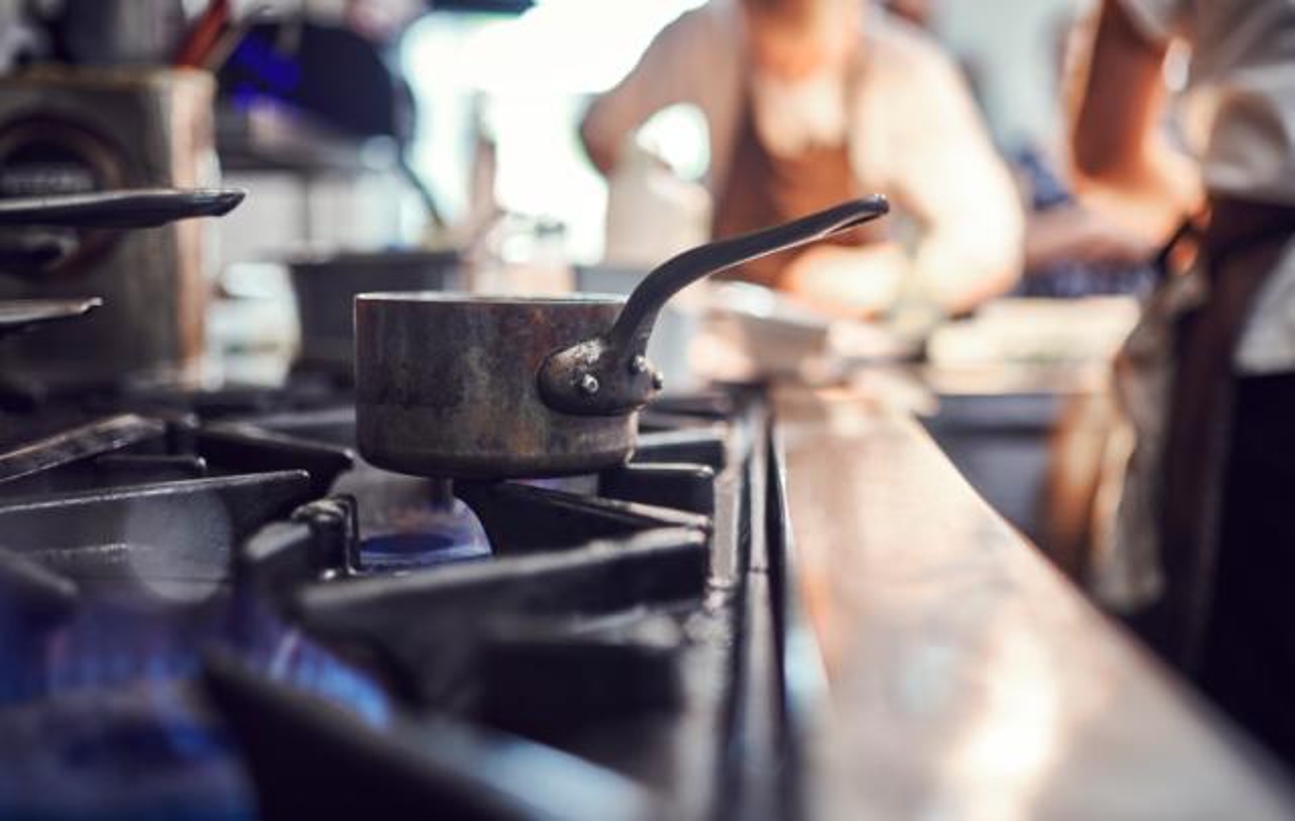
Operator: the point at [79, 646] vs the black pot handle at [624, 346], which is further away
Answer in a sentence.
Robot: The farther one is the black pot handle at [624, 346].
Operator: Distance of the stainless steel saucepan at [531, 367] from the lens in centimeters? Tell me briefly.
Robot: About 76.8 centimeters from the camera.
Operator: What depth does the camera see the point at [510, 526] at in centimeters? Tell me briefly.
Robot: 77.1 centimeters, roughly.
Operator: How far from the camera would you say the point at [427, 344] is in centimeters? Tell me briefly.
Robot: 76.8 centimeters or so.
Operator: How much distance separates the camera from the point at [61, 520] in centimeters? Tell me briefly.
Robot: Roughly 74.7 centimeters from the viewpoint.
